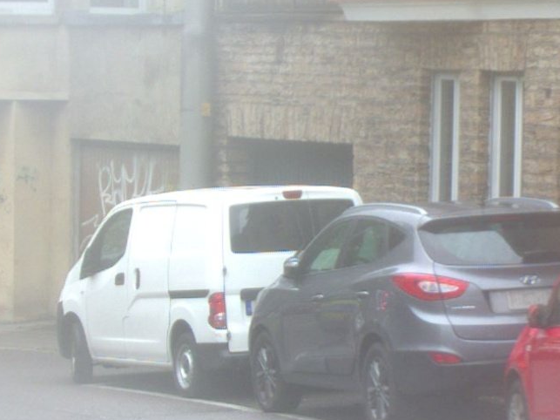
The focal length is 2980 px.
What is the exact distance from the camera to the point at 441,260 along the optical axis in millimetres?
21346

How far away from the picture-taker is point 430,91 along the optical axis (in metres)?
30.6

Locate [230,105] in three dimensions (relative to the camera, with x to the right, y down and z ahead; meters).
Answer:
(-0.55, -1.17, 33.61)

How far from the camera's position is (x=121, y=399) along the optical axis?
25.7 metres

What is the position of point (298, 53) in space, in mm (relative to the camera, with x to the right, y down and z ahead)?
(204, -1707, 32980)

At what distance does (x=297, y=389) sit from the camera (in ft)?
79.0

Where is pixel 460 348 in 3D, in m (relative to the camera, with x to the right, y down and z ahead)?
(1.27, 0.96, 20.98)

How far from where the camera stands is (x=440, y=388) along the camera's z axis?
21.2m

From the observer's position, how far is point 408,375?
21.4 m

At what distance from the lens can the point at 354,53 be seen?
3193 cm

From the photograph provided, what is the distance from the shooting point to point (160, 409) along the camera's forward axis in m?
24.5

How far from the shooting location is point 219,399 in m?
25.5
